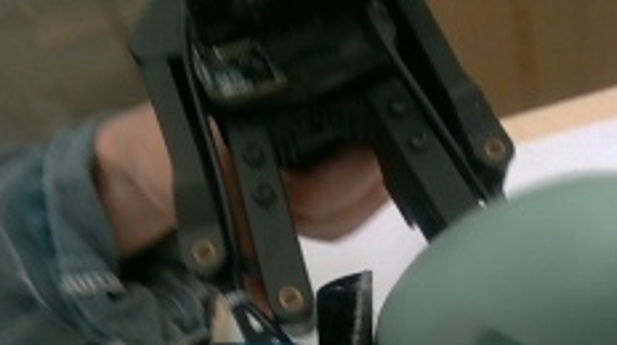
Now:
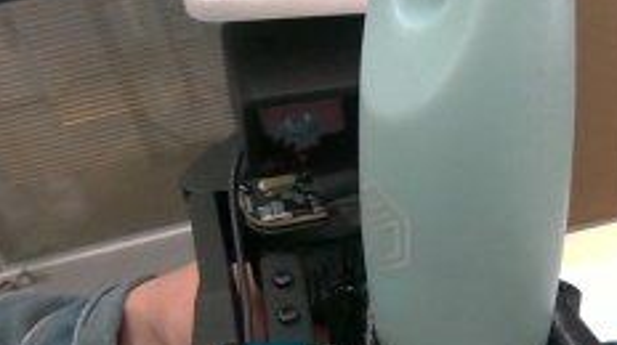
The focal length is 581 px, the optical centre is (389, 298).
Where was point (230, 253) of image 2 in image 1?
moved
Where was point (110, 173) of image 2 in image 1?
[95, 93]
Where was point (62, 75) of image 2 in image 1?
out of view
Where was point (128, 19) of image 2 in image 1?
out of view
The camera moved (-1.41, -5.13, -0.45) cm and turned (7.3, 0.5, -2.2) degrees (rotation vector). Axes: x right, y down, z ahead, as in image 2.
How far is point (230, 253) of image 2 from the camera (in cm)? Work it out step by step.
In image 1: it moved, so can't triangulate
Estimated depth ≈ 13.9 cm
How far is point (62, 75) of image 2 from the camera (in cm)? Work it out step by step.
In image 1: out of view, so can't triangulate
Estimated depth ≈ 225.9 cm
